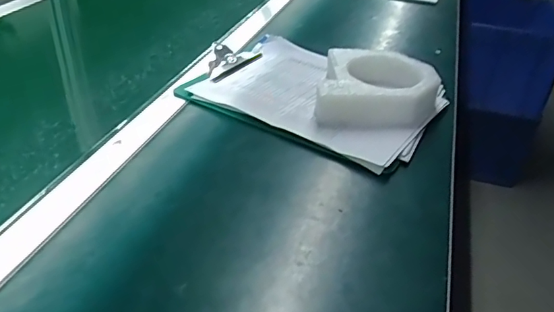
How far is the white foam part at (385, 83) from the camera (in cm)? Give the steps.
Edge pixels: (317, 86), (437, 94)
True span ≈ 16.0 cm
Apparent span = √((437 - 317)² + (94 - 86)²) = 120 px
Focal length ≈ 480 px
Distance from the camera = focal length · true span / apparent span = 480 · 16.0 / 120 = 64.0 cm
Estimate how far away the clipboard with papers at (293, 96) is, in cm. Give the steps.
Edge pixels: (194, 78), (408, 160)
True span ≈ 31.6 cm
Apparent span = √((408 - 194)² + (160 - 78)²) = 229 px
Distance from the camera = focal length · true span / apparent span = 480 · 31.6 / 229 = 66.2 cm
